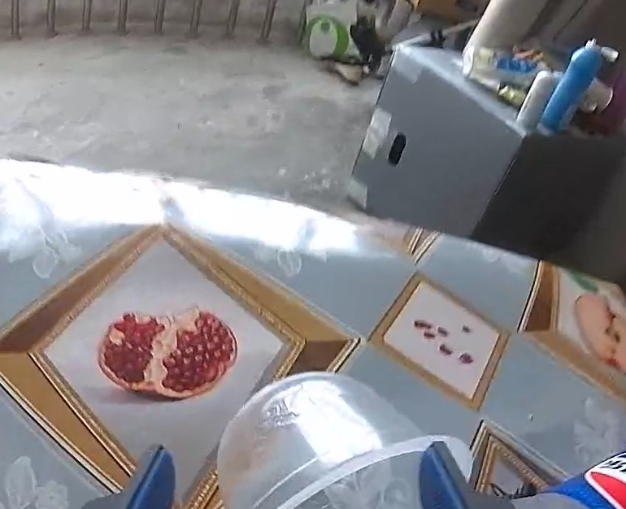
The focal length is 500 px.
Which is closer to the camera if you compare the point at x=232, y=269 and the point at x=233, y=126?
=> The point at x=232, y=269.
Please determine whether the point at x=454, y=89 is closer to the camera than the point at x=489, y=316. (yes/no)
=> no
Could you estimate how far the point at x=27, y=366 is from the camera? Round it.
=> Somewhere near 19 centimeters.
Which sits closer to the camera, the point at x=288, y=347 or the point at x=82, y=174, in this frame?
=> I'd say the point at x=288, y=347.
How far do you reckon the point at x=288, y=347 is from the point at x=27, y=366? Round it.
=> They're about 12 centimeters apart.
